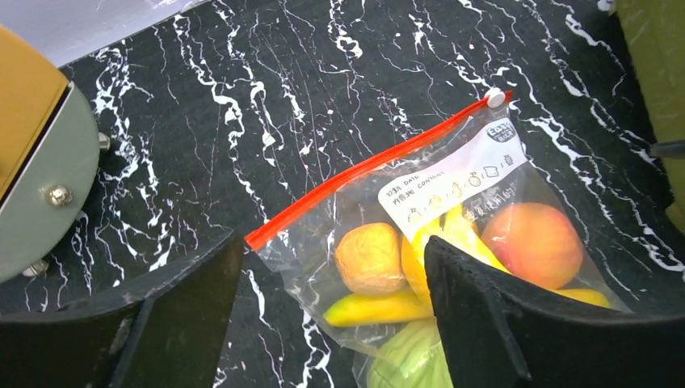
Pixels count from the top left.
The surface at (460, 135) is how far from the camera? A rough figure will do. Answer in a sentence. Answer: Measured from the camera, the surface at (460, 135) is 0.29 m away.
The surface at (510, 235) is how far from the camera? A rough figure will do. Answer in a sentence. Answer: Measured from the camera, the surface at (510, 235) is 0.25 m away.
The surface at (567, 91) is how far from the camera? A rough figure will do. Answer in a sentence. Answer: Measured from the camera, the surface at (567, 91) is 0.38 m away.
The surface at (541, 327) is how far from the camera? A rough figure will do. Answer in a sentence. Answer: Measured from the camera, the surface at (541, 327) is 0.06 m away.
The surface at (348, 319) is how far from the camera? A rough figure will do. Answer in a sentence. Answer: Measured from the camera, the surface at (348, 319) is 0.30 m away.
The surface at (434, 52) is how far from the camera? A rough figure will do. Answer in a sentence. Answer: Measured from the camera, the surface at (434, 52) is 0.42 m away.
